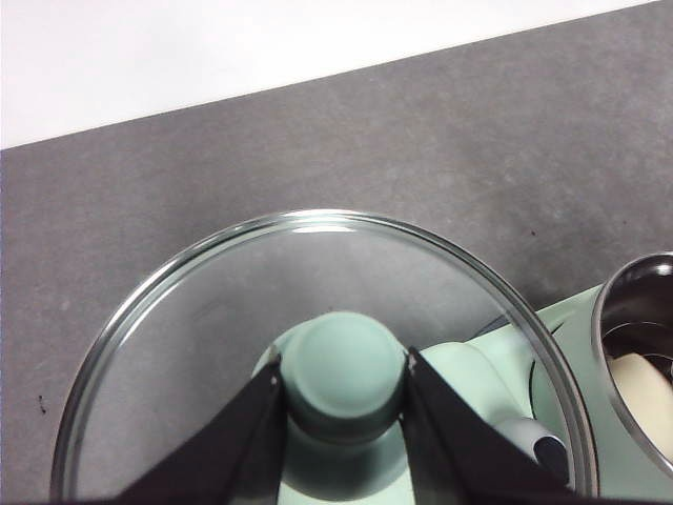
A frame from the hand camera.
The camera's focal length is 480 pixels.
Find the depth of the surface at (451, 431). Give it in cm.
8.2 cm
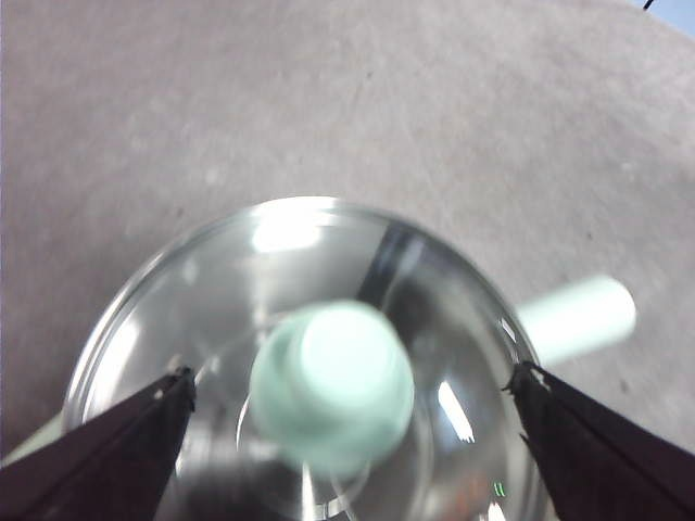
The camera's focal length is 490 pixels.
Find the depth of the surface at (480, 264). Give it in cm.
38.1 cm
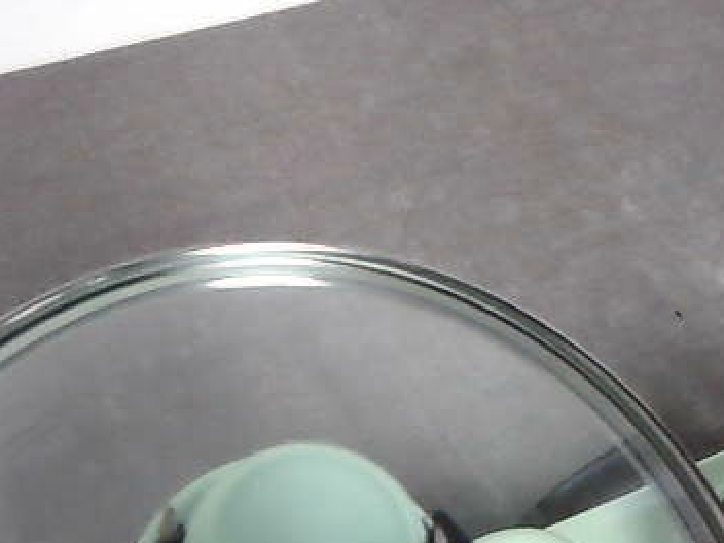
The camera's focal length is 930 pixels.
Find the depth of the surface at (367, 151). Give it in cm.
53.8 cm
